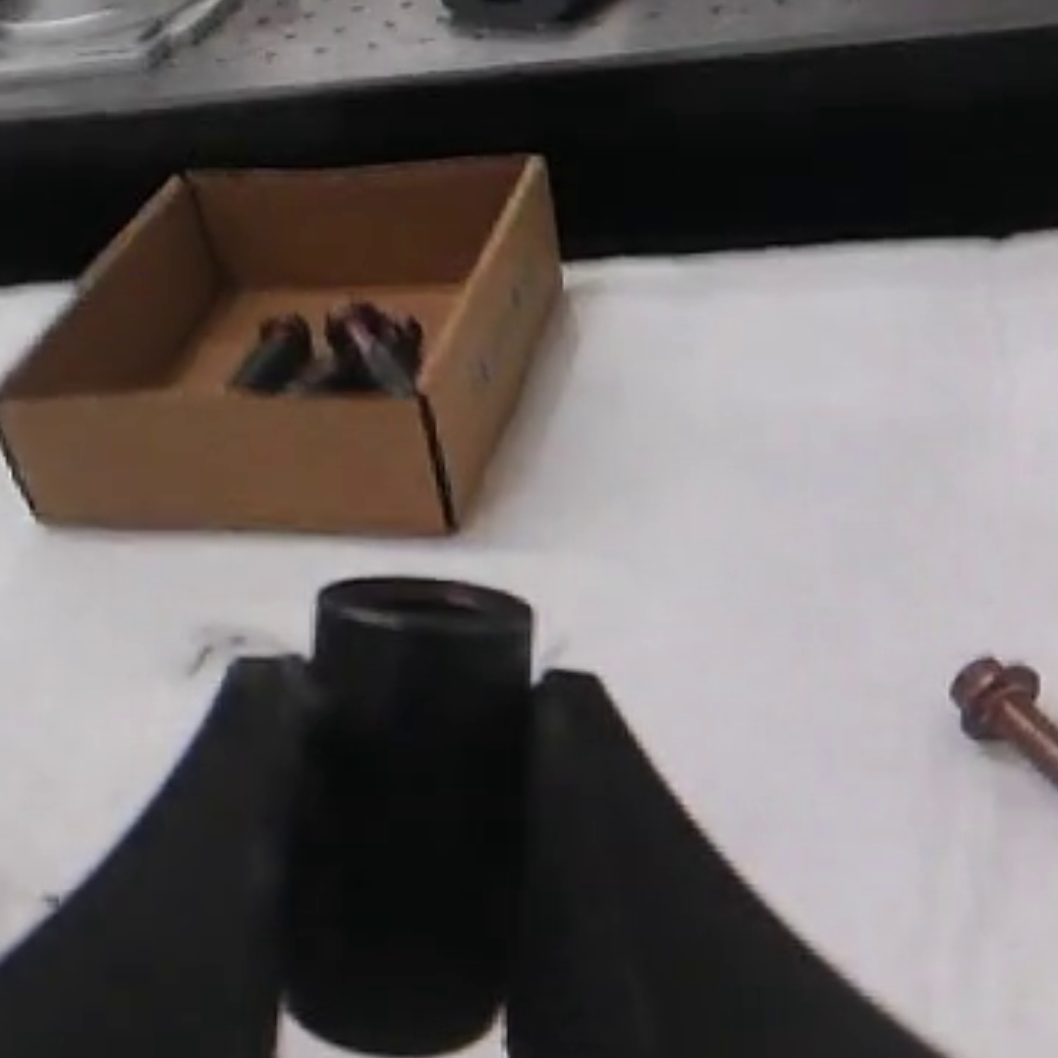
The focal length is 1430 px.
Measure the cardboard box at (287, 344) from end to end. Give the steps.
Actual size ≈ 17.0 cm
Edges: (36, 344), (534, 344)
Apparent size = 534 - 36 = 498 px
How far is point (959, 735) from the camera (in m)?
0.11
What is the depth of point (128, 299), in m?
0.53
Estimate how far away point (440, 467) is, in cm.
42.2
